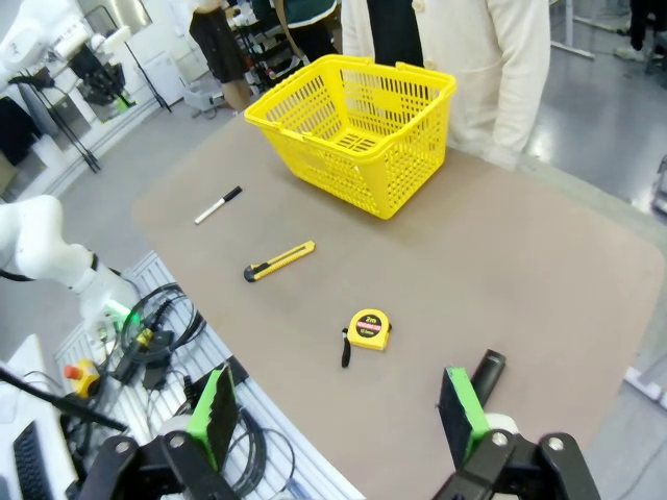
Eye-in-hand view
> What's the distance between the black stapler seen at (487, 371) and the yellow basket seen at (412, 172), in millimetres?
Straight line: 355mm.
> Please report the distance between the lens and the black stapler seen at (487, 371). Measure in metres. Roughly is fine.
It's about 0.44m away.
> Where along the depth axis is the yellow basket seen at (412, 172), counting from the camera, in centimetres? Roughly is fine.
It's about 63cm away.
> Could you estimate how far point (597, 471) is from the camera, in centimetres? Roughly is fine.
It's roughly 97cm from the lens.
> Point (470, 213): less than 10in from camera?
Nope
